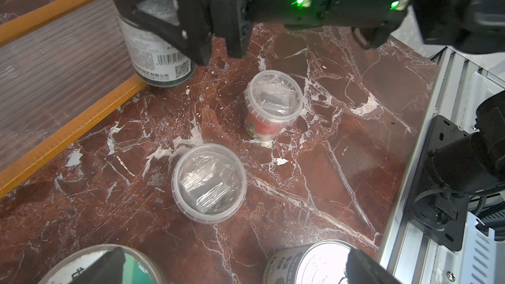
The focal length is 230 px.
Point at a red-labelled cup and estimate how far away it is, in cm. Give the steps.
Location: (273, 92)
Opposite edges: (246, 105), (302, 106)
Apparent size = sqrt((302 - 246)^2 + (106 - 105)^2) = 56 px
Real size: about 6.5 cm
Depth = focal length * real size / apparent size = 230 * 6.5 / 56 = 26.7 cm
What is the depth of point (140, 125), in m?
0.290
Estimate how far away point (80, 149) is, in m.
0.264
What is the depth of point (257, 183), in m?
0.283
